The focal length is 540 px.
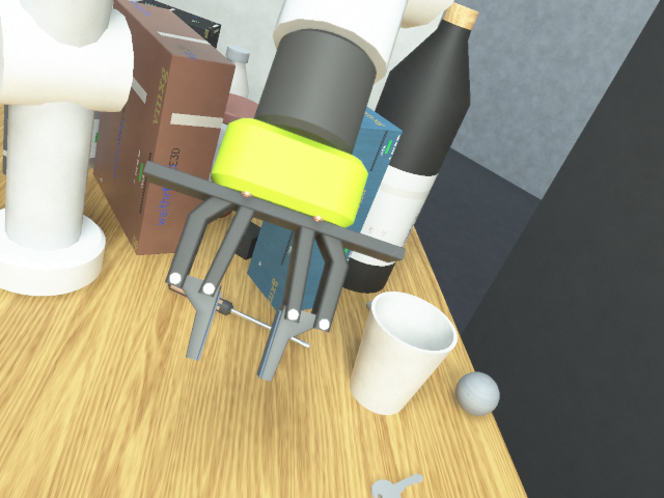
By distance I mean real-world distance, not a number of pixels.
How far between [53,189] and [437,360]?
0.33 m

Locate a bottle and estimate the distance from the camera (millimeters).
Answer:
(424,142), 527 millimeters

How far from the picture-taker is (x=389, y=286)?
0.65 m

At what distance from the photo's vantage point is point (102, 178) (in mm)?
614

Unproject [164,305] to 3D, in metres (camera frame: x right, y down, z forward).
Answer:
(-0.154, 0.052, 0.491)

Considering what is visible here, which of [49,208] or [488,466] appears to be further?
[488,466]

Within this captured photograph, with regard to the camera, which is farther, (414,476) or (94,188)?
(94,188)

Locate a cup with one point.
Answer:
(394, 360)

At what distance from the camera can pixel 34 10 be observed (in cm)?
34.5

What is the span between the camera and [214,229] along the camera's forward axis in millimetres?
628

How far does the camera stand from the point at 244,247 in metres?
0.59

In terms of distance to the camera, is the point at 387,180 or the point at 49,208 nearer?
the point at 49,208

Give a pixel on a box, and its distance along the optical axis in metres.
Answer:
[161, 126], 0.471 metres

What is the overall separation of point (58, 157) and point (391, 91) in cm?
30.4

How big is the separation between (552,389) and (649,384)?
0.18 metres

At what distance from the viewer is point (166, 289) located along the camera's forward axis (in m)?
0.51

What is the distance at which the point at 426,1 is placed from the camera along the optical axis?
0.927 feet

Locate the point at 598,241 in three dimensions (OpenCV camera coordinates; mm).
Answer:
(408, -12, 827)

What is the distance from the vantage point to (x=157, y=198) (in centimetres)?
51.3

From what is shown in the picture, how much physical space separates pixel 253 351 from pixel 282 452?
10.6 cm
